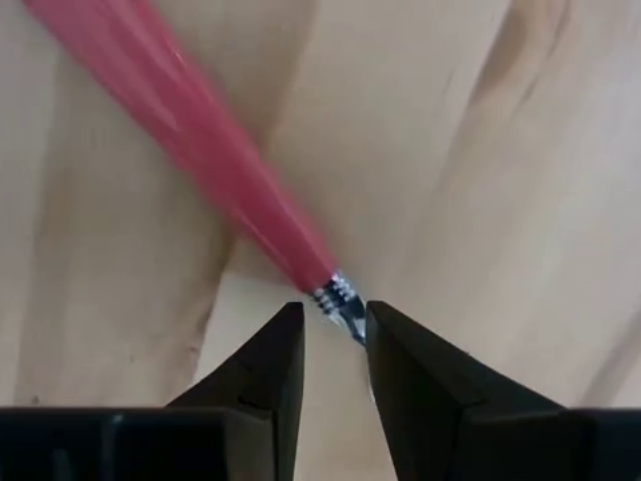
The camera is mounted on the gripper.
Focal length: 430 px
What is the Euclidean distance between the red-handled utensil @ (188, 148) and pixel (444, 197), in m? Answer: 0.06
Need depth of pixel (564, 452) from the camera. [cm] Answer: 4
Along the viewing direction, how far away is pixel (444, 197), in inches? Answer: 4
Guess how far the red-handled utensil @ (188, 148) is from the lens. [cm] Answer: 9
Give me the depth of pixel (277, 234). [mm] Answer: 103
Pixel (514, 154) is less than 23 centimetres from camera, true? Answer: yes
